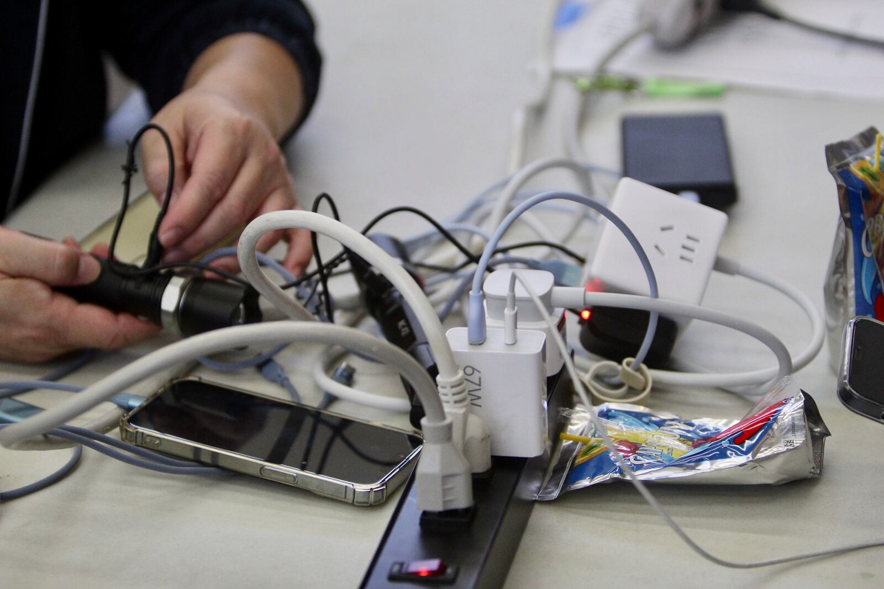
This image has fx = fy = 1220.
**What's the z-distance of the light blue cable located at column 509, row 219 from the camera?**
Looks like 23.1 inches.

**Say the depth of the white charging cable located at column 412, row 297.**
Estimated at 21.4 inches.

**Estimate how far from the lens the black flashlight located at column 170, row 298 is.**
Approximately 27.4 inches.

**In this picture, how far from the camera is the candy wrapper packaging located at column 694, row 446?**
Estimated at 24.2 inches.

